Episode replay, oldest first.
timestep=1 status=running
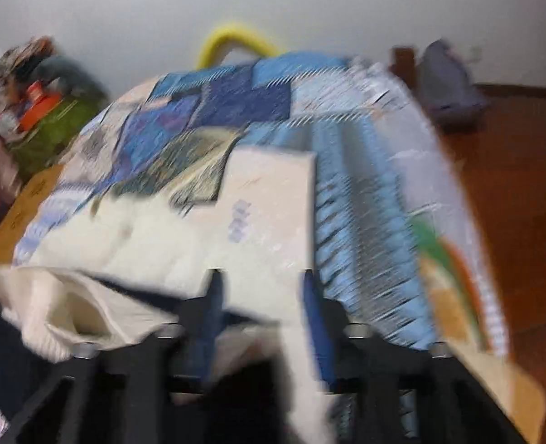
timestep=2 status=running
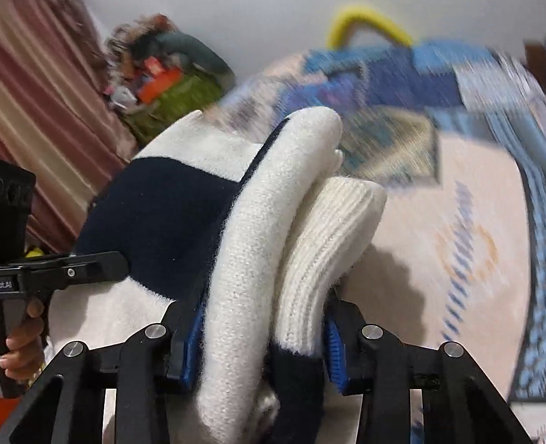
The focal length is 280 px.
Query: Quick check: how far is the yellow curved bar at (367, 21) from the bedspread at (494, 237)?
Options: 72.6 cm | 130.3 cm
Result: 130.3 cm
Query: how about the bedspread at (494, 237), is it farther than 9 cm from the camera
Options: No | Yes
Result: Yes
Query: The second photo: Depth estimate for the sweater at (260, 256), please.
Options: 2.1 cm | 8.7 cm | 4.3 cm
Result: 8.7 cm
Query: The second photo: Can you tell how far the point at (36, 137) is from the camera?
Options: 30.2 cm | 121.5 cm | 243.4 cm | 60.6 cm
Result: 121.5 cm
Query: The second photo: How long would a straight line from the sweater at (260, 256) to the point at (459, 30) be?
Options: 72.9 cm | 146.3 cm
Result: 146.3 cm
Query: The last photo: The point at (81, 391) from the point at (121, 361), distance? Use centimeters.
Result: 1.5 cm
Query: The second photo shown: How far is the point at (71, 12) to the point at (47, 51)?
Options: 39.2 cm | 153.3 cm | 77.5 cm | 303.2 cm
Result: 39.2 cm
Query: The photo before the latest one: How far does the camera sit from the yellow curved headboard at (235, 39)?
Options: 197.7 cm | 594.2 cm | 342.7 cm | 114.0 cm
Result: 114.0 cm
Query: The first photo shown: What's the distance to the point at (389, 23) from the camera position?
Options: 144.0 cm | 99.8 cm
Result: 99.8 cm
